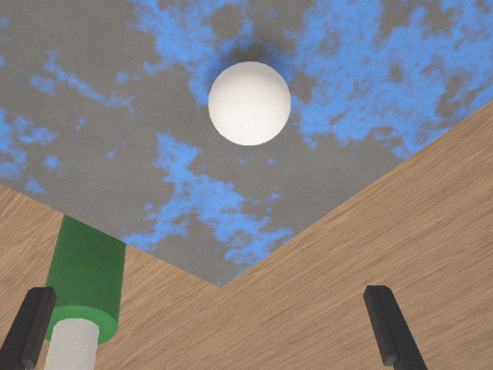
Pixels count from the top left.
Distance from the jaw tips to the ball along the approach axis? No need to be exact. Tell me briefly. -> The ball: 16 centimeters.
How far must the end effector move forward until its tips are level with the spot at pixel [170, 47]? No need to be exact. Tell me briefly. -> 21 centimeters from the fingertips.
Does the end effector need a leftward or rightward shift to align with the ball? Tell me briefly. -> Should be right.
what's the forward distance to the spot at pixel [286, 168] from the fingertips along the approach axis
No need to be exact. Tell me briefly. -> 22 centimeters ahead.
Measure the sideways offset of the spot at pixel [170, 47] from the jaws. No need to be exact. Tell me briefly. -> 3 centimeters to the left, roughly.
